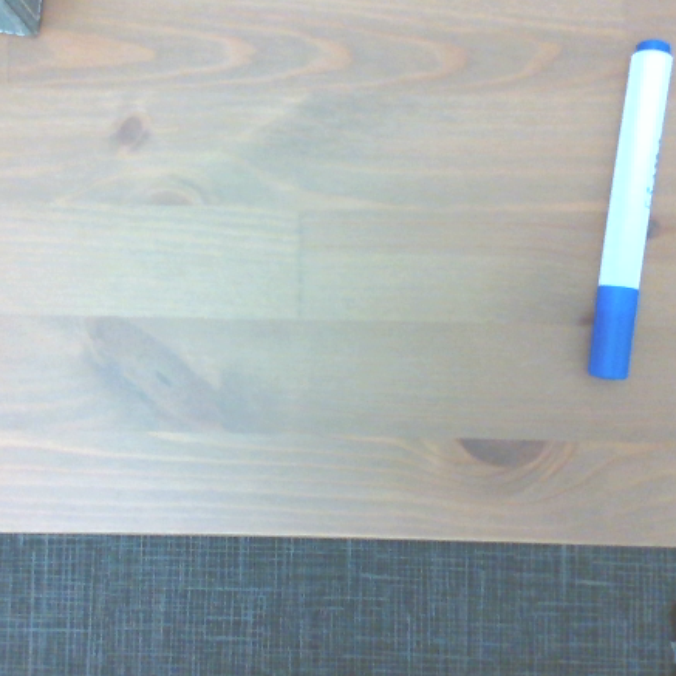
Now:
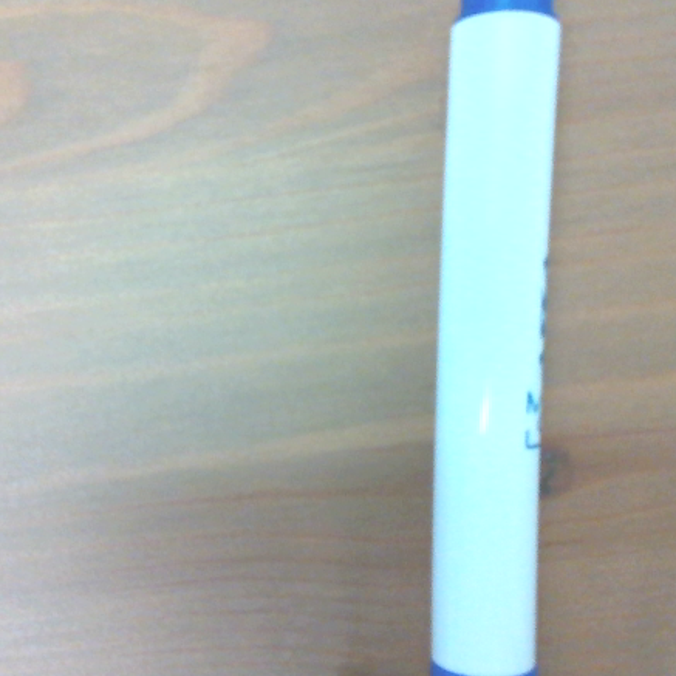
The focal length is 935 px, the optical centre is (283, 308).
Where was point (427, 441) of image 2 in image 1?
[606, 211]
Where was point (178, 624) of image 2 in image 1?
[498, 269]
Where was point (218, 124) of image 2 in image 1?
[538, 80]
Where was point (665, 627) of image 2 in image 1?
out of view
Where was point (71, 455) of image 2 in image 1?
[464, 200]
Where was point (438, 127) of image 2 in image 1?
[623, 92]
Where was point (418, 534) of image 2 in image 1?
[596, 247]
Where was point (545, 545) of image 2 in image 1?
[645, 256]
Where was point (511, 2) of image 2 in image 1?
[655, 47]
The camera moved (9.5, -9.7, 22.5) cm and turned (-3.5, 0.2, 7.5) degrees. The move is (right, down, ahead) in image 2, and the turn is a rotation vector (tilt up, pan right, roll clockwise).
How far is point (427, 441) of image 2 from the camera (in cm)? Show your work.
Same point in image 1: (606, 211)
Lens distortion: small
With the camera's turn undone = (606, 211) rotated by (3.5, -0.2, -7.5) degrees = (586, 111)
Disparity in y = 111 − 441 = -330 px
Pixels from centre = 111 − 308 = -197 px
Depth = (focal length × move down − pixels from centre × move ahead) ÷ disparity = (935 × (-9.7) − (-197) × 22.5) ÷ (-330) = (-9069.5 − (-4432.5)) ÷ (-330) = -4637 ÷ (-330) = 14.1 cm
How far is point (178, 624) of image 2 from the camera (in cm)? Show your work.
Same point in image 1: (498, 269)
Lens distortion: small
With the camera's turn undone = (498, 269) rotated by (3.5, -0.2, -7.5) degrees = (485, 184)
Disparity in y = 184 − 624 = -440 px
Pixels from centre = 184 − 308 = -124 px
Depth = (focal length × move down − pixels from centre × move ahead) ÷ disparity = (935 × (-9.7) − (-124) × 22.5) ÷ (-440) = (-9069.5 − (-2790)) ÷ (-440) = -6279.5 ÷ (-440) = 14.3 cm
